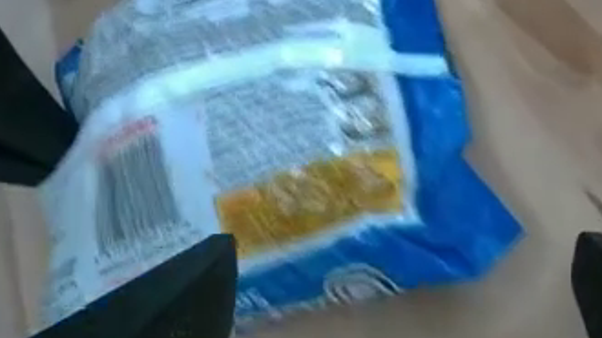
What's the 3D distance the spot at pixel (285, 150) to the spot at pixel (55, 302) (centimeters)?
about 7.7 cm
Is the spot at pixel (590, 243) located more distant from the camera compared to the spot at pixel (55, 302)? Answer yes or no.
no
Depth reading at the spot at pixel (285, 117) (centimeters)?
about 12.8 cm
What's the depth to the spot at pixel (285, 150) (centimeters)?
about 12.6 cm
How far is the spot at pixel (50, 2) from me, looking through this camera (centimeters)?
about 27.9 cm
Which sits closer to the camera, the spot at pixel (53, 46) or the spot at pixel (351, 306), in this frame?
the spot at pixel (351, 306)
